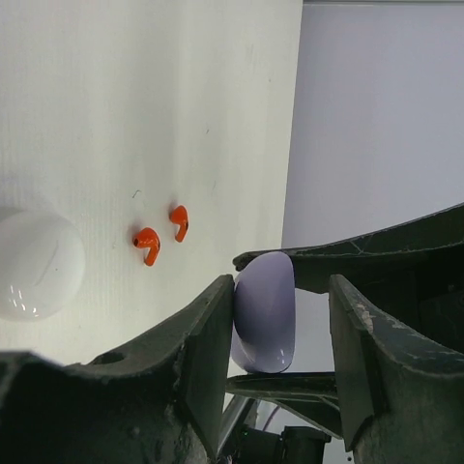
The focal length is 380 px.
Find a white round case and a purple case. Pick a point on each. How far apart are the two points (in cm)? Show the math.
White round case: at (26, 263), depth ≈ 15.2 cm
Purple case: at (263, 314), depth ≈ 14.1 cm
Difference in the image plane ≈ 9.9 cm
Depth difference = 15.2 − 14.1 = 1.1 cm
Straight-line distance = √(difference in the image plane² + depth difference²) = √(9.9² + 1.1²) = 10.0 cm
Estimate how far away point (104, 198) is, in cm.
22.1
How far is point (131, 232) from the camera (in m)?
0.253
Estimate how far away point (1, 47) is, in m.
0.149
